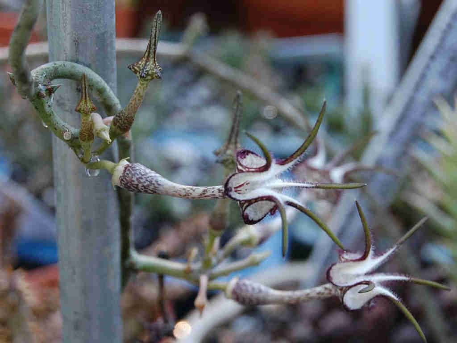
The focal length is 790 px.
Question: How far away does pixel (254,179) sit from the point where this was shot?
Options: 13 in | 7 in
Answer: 7 in

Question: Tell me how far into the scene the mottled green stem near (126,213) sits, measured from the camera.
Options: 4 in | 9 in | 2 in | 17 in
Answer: 9 in

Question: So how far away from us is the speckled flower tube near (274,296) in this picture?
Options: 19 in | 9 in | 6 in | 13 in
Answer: 9 in

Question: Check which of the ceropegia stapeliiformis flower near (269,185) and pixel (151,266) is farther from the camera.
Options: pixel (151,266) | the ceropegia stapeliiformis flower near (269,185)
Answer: pixel (151,266)

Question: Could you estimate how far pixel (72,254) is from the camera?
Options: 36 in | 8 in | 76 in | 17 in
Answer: 8 in

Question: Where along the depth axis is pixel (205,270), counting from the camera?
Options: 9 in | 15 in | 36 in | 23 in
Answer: 9 in

